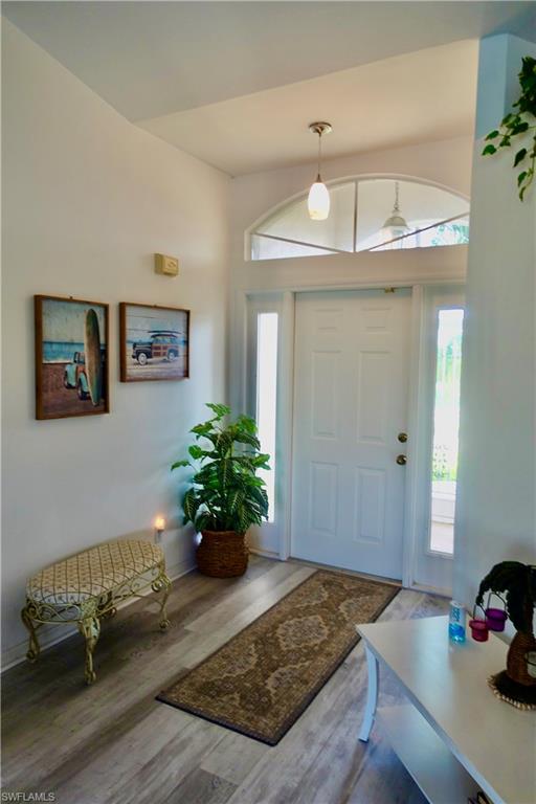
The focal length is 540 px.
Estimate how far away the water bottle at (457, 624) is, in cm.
211.1
